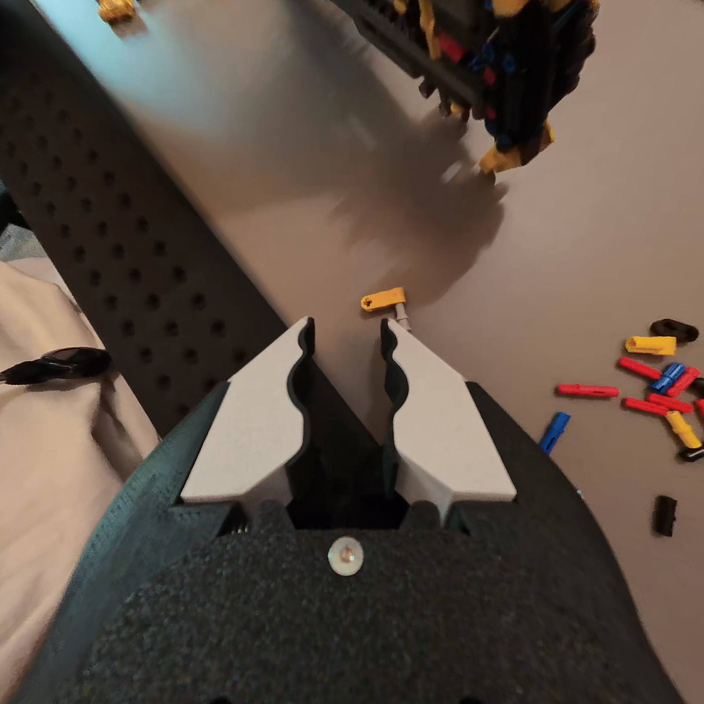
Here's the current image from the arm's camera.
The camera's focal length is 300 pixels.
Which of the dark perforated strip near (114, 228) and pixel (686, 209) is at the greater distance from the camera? dark perforated strip near (114, 228)
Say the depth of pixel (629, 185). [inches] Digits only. 5.6
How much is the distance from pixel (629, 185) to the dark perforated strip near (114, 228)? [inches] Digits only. 11.2
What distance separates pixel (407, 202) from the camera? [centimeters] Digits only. 16.6
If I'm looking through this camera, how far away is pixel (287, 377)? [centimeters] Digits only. 9.5
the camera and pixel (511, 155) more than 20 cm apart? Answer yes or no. No
